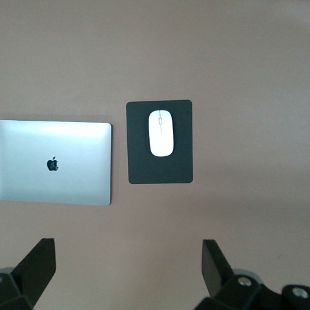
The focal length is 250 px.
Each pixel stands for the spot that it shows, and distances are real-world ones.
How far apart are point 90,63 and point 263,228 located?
1.998ft

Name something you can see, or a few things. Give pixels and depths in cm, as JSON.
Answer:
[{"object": "mouse", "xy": [161, 133], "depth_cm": 61.2}]

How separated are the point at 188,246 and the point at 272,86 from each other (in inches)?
17.80

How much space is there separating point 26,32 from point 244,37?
53.7cm

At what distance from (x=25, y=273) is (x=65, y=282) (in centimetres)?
65.6

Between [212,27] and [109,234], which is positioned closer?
[212,27]

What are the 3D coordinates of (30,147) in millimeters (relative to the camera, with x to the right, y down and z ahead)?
(-320, -19, 628)

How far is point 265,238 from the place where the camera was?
2.142 ft

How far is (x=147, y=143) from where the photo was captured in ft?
2.078

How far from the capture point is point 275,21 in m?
0.609

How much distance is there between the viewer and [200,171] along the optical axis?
640 millimetres

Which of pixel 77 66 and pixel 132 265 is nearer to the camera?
pixel 77 66

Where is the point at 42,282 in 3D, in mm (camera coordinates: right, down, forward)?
(-59, 67, 128)

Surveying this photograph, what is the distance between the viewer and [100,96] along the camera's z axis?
625 millimetres

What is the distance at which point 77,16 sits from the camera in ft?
1.998

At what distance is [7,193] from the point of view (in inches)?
25.27

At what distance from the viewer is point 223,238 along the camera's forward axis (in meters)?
0.654
